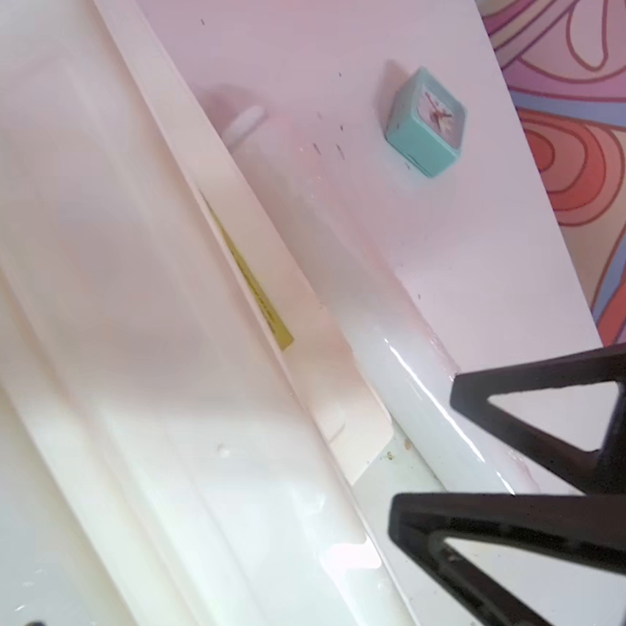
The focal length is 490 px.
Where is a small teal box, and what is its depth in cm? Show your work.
Location: (427, 113)
Opposite edges: (396, 95), (459, 155)
Apparent size = √((459 - 396)² + (155 - 95)²) = 87 px
Real size ≈ 7.2 cm
Depth = focal length × real size / apparent size = 490 × 7.2 / 87 = 40.6 cm
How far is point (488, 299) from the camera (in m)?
0.45
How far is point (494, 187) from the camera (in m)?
0.49
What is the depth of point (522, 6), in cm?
55.5
